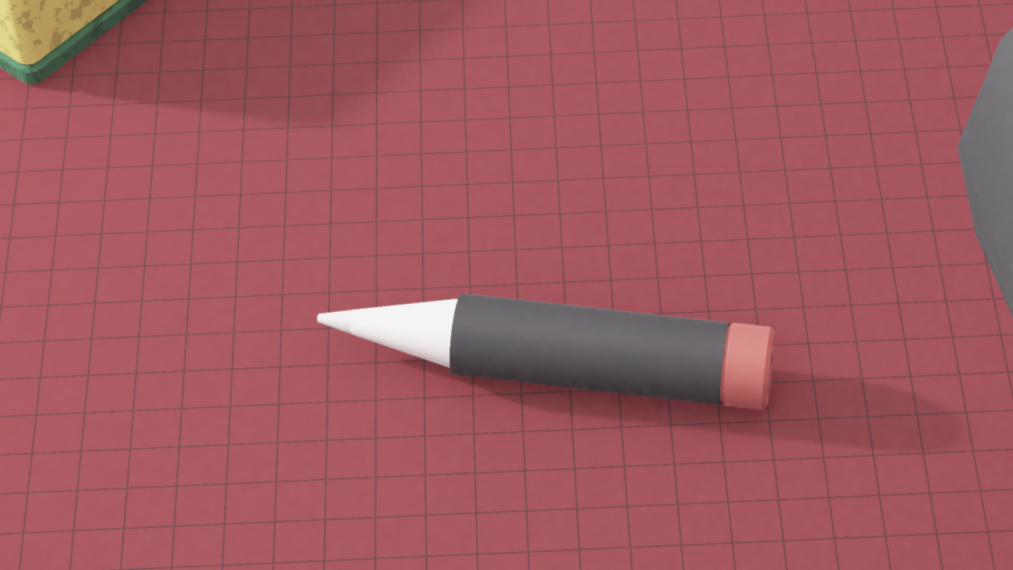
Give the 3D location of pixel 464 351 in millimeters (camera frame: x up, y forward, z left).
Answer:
(-15, 613, 9)

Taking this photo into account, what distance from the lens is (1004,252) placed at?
15.30 inches

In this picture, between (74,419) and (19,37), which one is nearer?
(74,419)

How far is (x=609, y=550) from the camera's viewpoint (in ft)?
1.942

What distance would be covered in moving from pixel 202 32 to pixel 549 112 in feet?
0.311

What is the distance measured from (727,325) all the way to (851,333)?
0.036 metres

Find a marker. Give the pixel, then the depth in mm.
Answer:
(578, 347), 608 mm

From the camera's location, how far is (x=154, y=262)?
2.139 ft

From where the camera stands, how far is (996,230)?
15.38 inches

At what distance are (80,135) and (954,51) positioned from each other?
22.1 cm

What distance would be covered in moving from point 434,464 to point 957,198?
0.481 feet

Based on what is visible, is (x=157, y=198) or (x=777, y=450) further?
(x=157, y=198)

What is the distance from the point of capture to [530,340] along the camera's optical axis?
24.02 inches

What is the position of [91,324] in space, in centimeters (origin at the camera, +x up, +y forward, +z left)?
(-0.9, 64.0, 9.7)

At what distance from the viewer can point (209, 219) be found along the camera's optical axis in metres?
0.661

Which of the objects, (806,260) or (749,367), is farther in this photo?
(806,260)

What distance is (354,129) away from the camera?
26.75 inches

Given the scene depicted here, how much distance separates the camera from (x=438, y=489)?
0.604 meters
